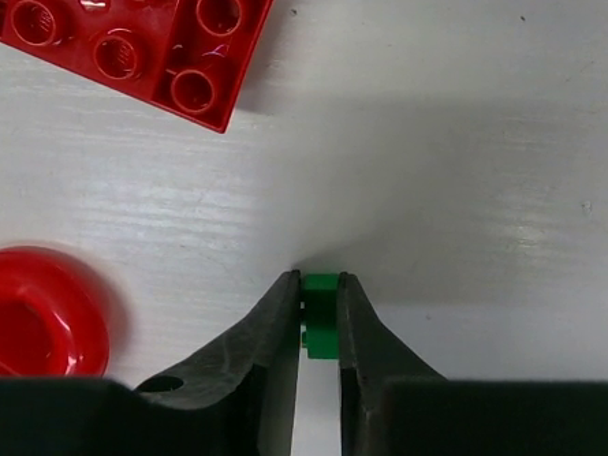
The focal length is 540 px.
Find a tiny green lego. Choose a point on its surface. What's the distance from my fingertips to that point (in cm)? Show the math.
Where the fingertips would meet: pixel (318, 286), depth ~ 14.9 cm
Tiny green lego: pixel (321, 287), depth ~ 14.1 cm
Forward = object depth - fingertip depth = 14.1 - 14.9 = -0.8 cm
Right of the fingertips ~ 0.1 cm
Down from the fingertips ~ -0.1 cm
Distance = sqrt(forward**2 + right**2 + down**2) = sqrt((-0.8)**2 + 0.1**2 + (-0.1)**2) = 0.8 cm
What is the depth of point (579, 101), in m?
0.127
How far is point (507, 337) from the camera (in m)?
0.157
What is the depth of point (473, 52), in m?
0.123
